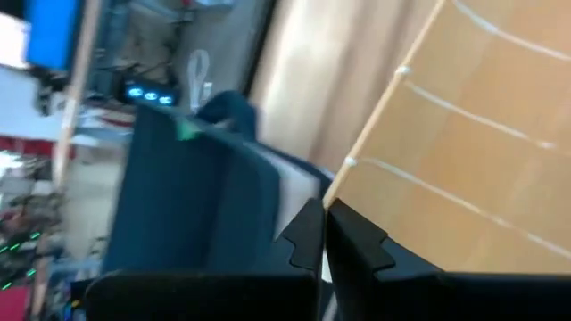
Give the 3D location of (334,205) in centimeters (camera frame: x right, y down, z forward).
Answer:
(1.5, 1.4, 9.6)

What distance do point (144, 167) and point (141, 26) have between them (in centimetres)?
317.1

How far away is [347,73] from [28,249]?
356.2cm

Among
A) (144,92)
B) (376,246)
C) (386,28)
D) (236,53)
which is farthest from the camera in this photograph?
(144,92)

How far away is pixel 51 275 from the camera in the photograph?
2498 millimetres

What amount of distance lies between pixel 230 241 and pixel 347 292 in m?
0.32

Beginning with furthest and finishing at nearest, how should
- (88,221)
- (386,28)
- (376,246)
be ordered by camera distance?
(88,221) → (386,28) → (376,246)

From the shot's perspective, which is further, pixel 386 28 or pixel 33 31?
pixel 33 31

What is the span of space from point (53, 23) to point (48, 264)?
2.06 meters

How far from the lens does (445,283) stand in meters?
0.03

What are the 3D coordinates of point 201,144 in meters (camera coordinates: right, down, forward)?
(-0.108, -0.023, 0.361)

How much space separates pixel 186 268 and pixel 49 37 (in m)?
2.42

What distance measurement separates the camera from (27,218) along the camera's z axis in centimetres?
299.4

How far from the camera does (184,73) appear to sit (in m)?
2.55

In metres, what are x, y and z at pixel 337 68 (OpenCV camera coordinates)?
(0.049, -0.093, 0.282)

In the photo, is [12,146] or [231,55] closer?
[231,55]

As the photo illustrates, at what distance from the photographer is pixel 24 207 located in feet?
9.87

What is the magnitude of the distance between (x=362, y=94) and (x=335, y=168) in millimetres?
71

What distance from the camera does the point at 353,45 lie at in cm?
27.1

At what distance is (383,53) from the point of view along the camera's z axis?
0.25 meters

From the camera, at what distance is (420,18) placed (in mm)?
225

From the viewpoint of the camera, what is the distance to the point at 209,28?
2262 mm

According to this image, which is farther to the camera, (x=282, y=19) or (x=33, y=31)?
(x=33, y=31)
